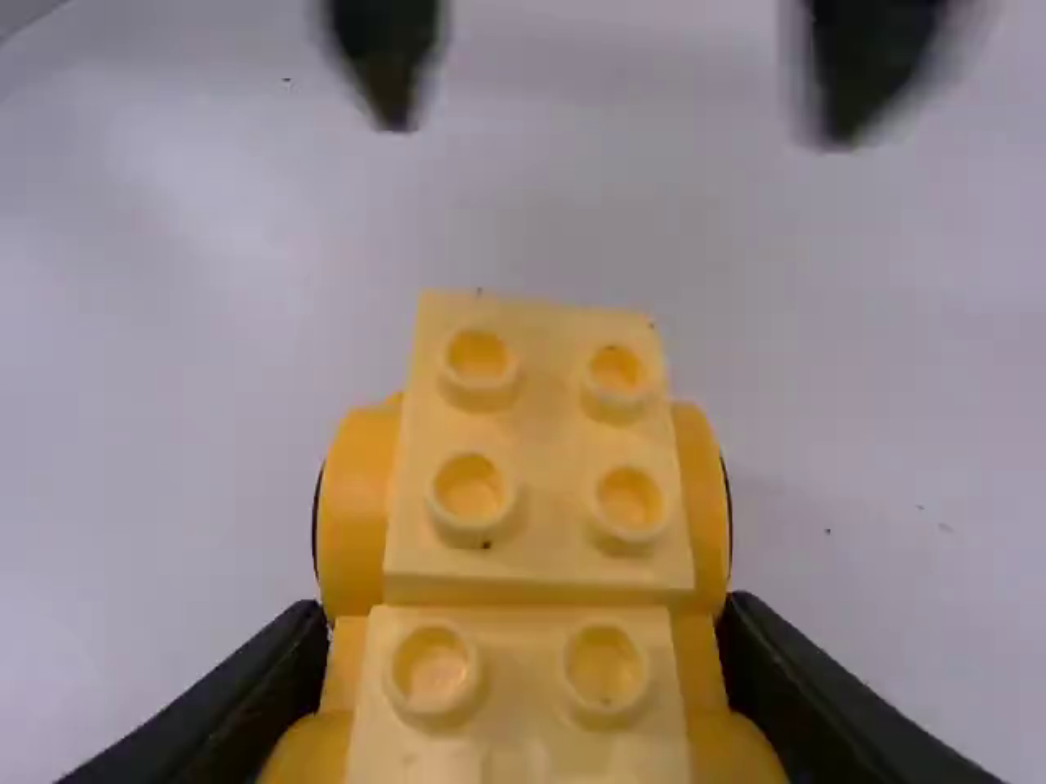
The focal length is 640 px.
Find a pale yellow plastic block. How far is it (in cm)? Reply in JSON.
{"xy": [478, 694], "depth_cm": 5.9}
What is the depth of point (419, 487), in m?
0.068
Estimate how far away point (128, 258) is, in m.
0.178
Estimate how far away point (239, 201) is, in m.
0.194
